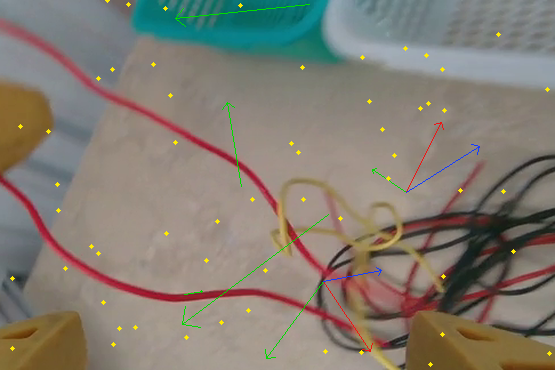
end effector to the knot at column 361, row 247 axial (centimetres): 22.9
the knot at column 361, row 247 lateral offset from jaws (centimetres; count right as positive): 9.2
